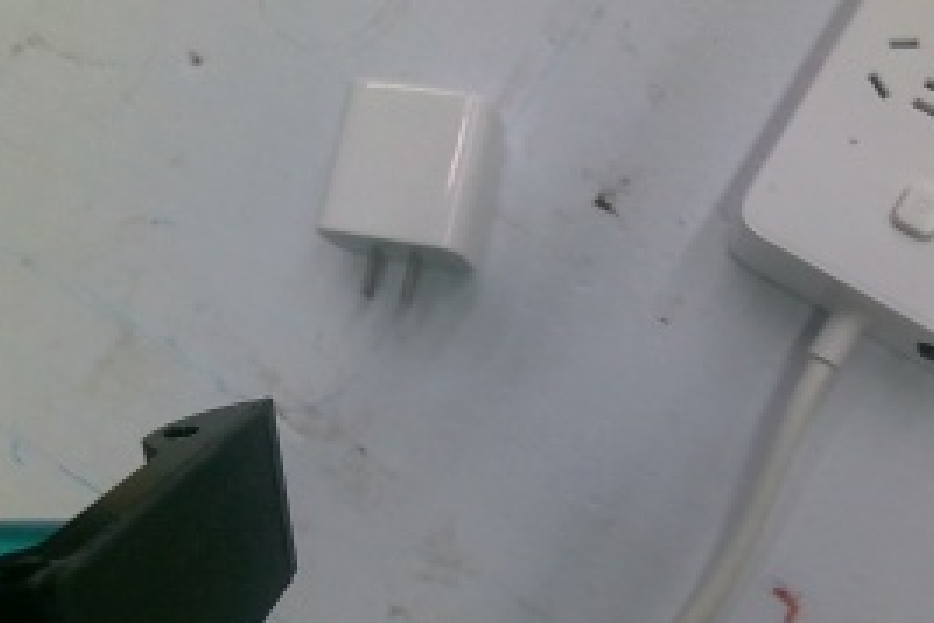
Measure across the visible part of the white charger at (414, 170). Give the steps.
Real size ≈ 5.0 cm
Endpoints: (397, 258), (431, 90)
Size in pixels = √((431 − 397)² + (258 − 90)²) = 171 px
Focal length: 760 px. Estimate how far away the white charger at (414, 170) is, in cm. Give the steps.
Distance from the camera = focal length × real size / size in pixels = 760 × 5.0 / 171 = 22.2 cm
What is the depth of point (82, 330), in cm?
25.7
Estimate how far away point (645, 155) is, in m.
0.243
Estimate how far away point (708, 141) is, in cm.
24.2
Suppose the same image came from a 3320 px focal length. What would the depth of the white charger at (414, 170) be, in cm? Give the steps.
Distance from the camera = focal length × real size / size in pixels = 3320 × 5.0 / 171 = 97.1 cm
